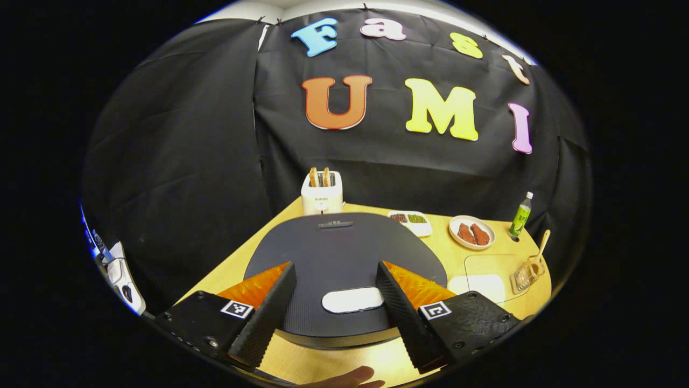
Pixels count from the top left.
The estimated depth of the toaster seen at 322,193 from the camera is 47.1 cm.
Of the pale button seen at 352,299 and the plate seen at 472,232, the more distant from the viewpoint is the plate.
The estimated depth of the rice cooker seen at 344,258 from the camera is 17.0 cm.
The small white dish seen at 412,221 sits 58.5 cm from the camera.
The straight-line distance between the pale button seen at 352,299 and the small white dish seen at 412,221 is 52.8 cm.
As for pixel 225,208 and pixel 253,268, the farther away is pixel 225,208.
